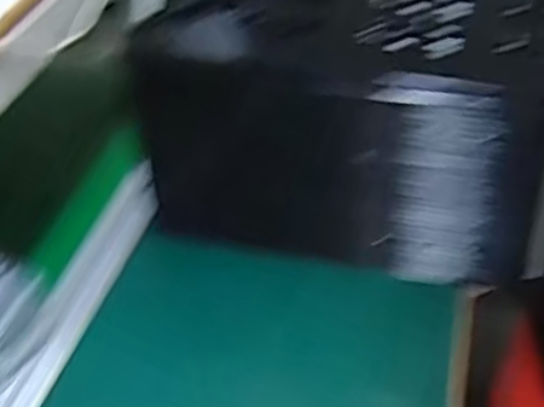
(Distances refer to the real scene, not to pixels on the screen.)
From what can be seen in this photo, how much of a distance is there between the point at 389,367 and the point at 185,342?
0.180 m

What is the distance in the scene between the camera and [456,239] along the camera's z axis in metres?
0.620

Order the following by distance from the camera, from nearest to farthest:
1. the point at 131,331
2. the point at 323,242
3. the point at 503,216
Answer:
the point at 503,216 → the point at 131,331 → the point at 323,242

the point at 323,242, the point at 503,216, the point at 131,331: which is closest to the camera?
the point at 503,216

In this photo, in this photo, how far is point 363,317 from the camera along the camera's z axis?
0.678 meters

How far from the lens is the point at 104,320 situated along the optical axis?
2.163 ft

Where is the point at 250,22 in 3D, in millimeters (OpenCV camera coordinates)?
(-17, -150, 646)

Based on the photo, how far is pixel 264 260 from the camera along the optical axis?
27.34 inches

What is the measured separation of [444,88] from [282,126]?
0.548 feet

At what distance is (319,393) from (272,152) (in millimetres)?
217

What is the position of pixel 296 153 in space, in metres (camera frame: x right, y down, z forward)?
(0.022, -0.043, 0.680)

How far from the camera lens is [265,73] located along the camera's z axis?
606 millimetres

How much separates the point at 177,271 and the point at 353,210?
6.63 inches

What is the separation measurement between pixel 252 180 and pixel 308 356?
0.169 meters

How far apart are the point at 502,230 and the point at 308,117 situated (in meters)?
0.181

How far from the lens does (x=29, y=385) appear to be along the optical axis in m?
0.601

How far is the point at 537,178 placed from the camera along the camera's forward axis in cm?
57.3

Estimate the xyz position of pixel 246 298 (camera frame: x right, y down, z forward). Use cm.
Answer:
(-2.2, 8.3, 68.0)

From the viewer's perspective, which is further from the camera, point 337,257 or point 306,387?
point 337,257

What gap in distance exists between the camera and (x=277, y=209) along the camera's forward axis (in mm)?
739

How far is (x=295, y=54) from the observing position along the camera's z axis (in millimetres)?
591

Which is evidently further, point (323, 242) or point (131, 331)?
point (323, 242)

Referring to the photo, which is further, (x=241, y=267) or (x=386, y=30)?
(x=241, y=267)
